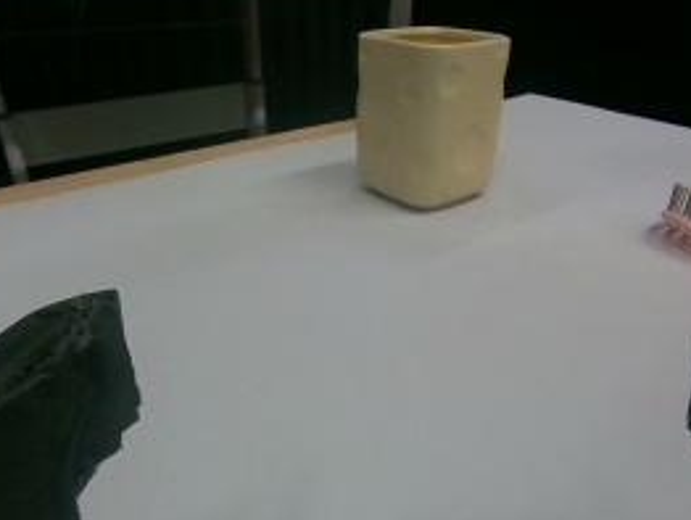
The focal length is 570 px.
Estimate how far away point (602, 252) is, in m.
0.356
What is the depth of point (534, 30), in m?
1.259
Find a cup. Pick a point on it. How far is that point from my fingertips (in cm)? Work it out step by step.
Where the fingertips would meet: pixel (404, 331), depth ~ 11.4 cm
Cup: pixel (431, 67), depth ~ 34.8 cm
Ahead = object depth - fingertip depth = 34.8 - 11.4 = 23.4 cm
Right of the fingertips ~ 3.6 cm
Down from the fingertips ~ -14.5 cm
Straight-line distance = sqrt(ahead**2 + right**2 + down**2) = sqrt(23.4**2 + 3.6**2 + (-14.5)**2) = 27.8 cm
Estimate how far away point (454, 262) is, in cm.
34.1
